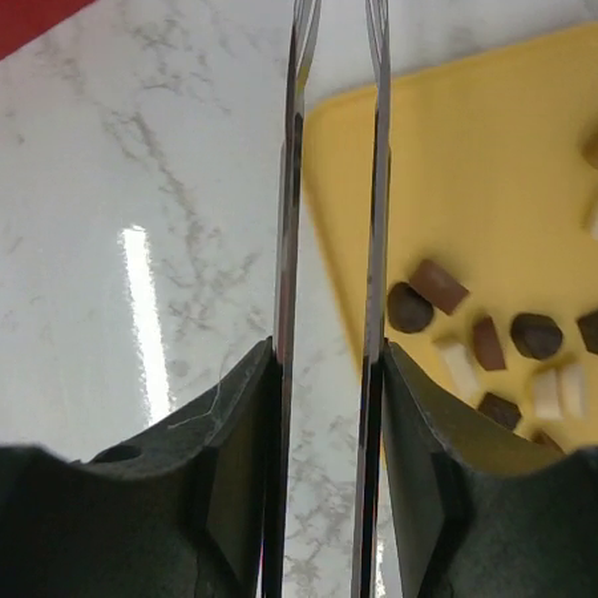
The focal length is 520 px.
Where would you grab the yellow tray at (496,192), its left or right side, to pull it in toward the middle of the image? Answer: left
Of the two sideways gaps around the chocolate at (431,279), is the gap to the left border the larger one? Answer: yes
